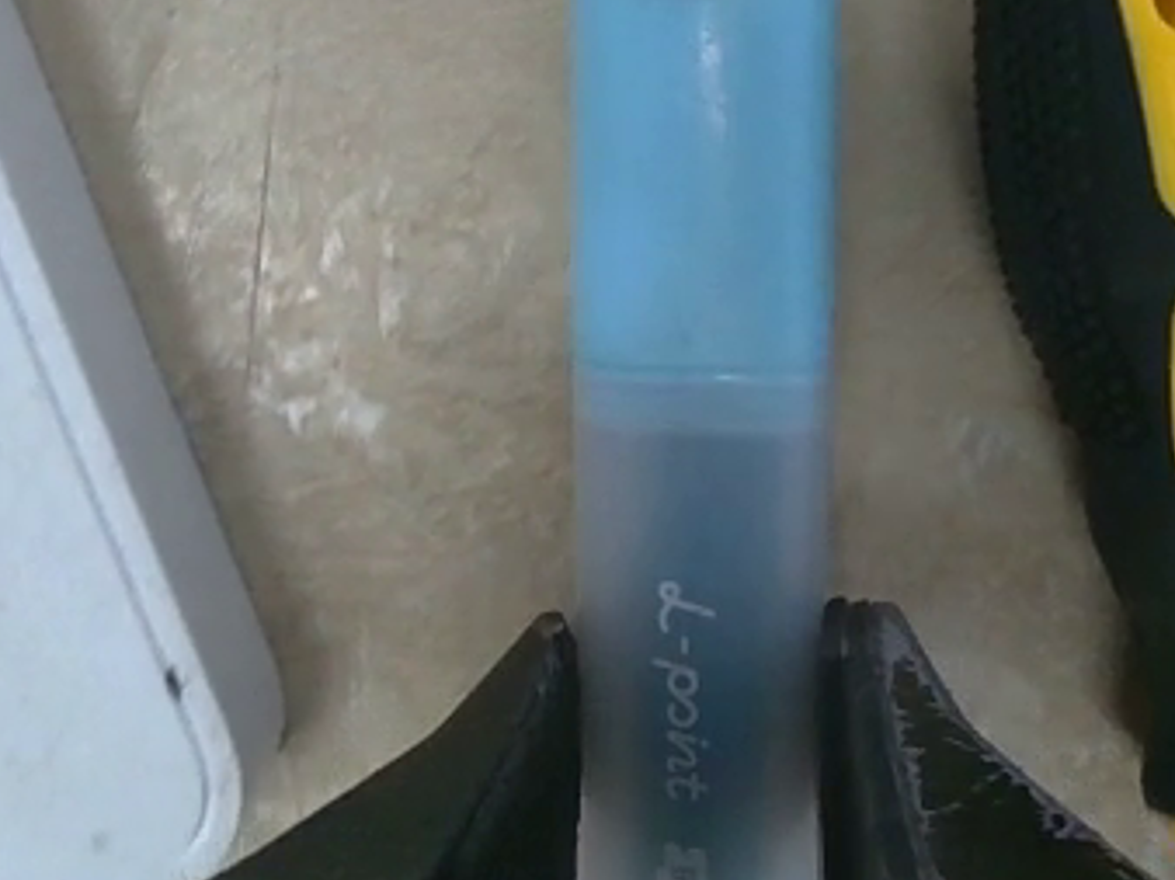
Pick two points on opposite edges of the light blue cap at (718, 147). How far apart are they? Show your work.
Actual size ≈ 2.3 cm
Edges: (575, 147), (836, 147)
Size in pixels = 836 - 575 = 261 px
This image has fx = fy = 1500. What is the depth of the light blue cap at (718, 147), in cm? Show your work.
Depth = focal length · actual size / size in pixels = 1500 · 2.3 / 261 = 13.2 cm
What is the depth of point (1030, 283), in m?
0.143
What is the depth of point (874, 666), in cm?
13.2
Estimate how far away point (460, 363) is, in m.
0.150
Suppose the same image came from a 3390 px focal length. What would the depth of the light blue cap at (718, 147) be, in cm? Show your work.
Depth = focal length · actual size / size in pixels = 3390 · 2.3 / 261 = 29.9 cm
